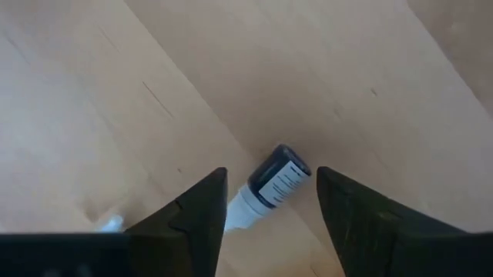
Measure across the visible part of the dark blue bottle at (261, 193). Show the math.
Physical size ≈ 1.7 cm
Edges: (248, 180), (276, 208)
Size in pixels = √((276 - 248)² + (208 - 180)²) = 40 px
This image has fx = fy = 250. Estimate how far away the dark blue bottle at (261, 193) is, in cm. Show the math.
Distance = focal length × physical size / size in pixels = 250 × 1.7 / 40 = 10.6 cm
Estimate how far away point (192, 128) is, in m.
0.122
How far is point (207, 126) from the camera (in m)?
0.121
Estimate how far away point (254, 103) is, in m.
0.117
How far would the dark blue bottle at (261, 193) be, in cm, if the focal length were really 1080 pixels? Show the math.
Distance = focal length × physical size / size in pixels = 1080 × 1.7 / 40 = 45.9 cm
